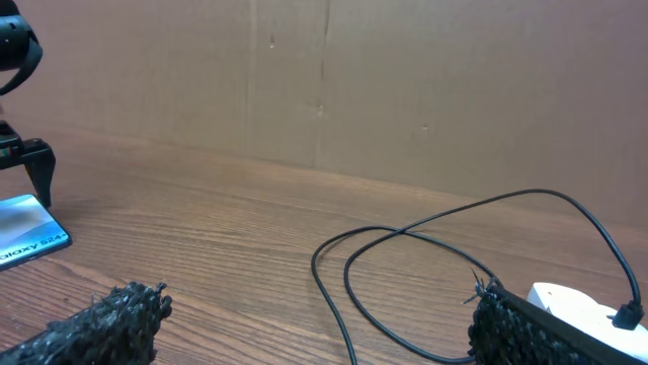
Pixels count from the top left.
Calculate the gripper-frame translation, excluding approach, that aligns the gripper with the black plug located at x=626, y=319. Answer: Right by 247 mm and down by 142 mm
How far is the phone located at x=34, y=236 displaced sideways from the gripper fingers? Answer: Left by 342 mm
what is distance of the phone located at x=34, y=236 to the camera Answer: Around 387 mm
